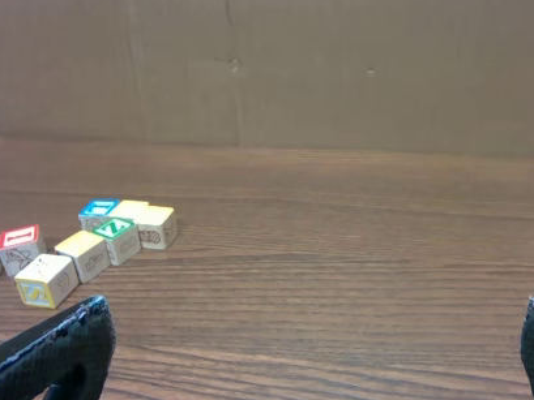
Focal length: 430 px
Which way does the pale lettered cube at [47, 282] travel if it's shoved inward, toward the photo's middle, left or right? Right.
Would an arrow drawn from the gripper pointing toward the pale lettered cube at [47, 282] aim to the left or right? Left.
